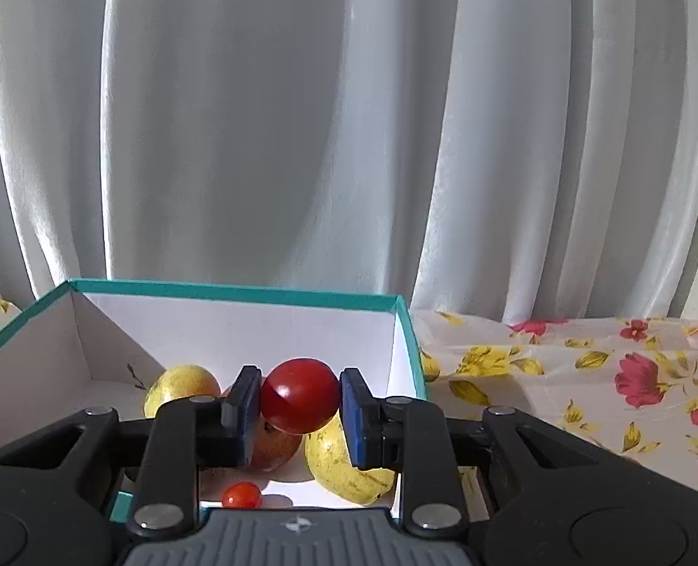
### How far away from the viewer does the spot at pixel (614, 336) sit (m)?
0.498 m or so.

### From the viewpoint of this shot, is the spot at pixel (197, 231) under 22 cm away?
no

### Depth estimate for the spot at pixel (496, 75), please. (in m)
Roughly 0.422 m from the viewpoint.

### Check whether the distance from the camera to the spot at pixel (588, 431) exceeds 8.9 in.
yes

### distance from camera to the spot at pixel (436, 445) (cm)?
I'd estimate 7.9 cm.

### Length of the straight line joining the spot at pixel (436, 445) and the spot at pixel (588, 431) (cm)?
Close to 36.2 cm.

